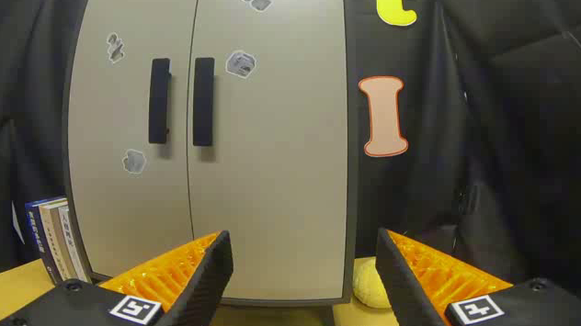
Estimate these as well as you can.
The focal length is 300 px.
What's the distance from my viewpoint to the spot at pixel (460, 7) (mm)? 704 millimetres
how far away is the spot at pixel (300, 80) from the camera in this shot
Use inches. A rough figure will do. 17 inches
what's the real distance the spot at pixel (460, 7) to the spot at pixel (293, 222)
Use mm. 884 millimetres
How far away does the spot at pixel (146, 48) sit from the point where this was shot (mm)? 425 millimetres
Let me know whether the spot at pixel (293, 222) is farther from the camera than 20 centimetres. yes
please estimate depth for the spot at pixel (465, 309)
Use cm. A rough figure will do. 7 centimetres
